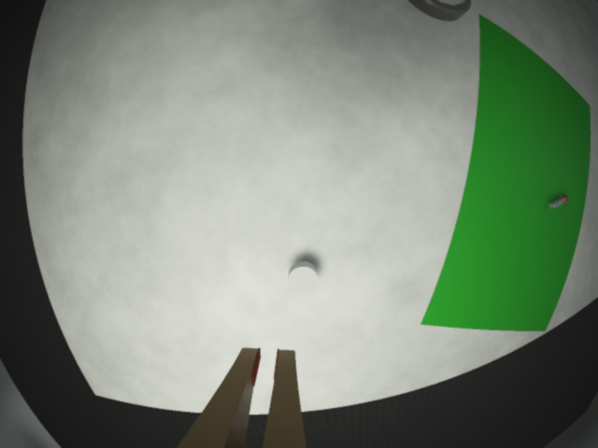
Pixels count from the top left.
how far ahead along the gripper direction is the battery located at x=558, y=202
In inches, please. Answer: Approx. 5.7 inches.
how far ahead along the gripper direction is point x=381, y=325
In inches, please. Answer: Approx. 6.1 inches.
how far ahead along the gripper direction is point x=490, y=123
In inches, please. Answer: Approx. 6.1 inches.
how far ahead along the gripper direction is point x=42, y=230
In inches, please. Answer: Approx. 5.9 inches.
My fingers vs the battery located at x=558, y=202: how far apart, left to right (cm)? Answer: Something like 34.9 centimeters to the right.
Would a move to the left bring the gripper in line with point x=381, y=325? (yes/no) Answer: No
